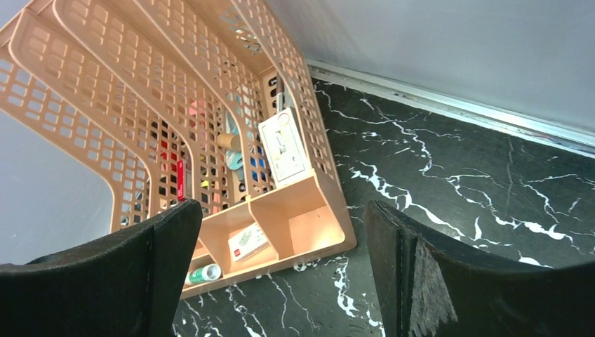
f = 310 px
Prompt: Figure out the depth difference between pixel (556, 203) and the closer pixel (459, 250)
Response: approximately 195 mm

Prompt: Which sits in front relative to the camera, pixel (398, 160) or pixel (488, 210)?
Response: pixel (488, 210)

Prompt: Please report the distance between the lens and pixel (339, 223).
Response: approximately 315 mm

Prompt: Which sits in front relative to the camera, pixel (569, 178) or pixel (158, 53)?
Response: pixel (569, 178)

